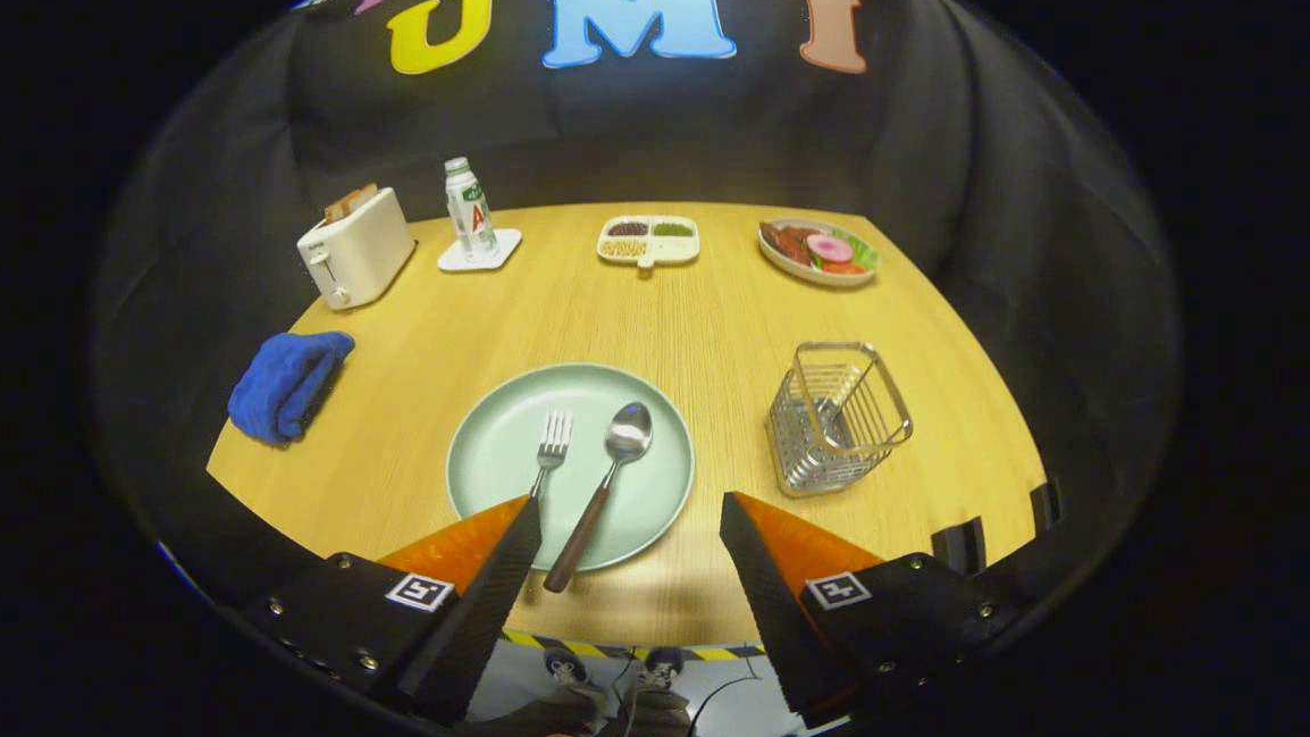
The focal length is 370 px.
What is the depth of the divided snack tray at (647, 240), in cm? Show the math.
Physical span ≈ 15.7 cm
Edges: (597, 241), (699, 241)
Span in pixels = 699 - 597 = 102 px
Distance = focal length * physical span / span in pixels = 370 * 15.7 / 102 = 57.0 cm
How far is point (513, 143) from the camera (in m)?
0.613
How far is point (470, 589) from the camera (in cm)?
7.2
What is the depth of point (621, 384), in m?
0.338
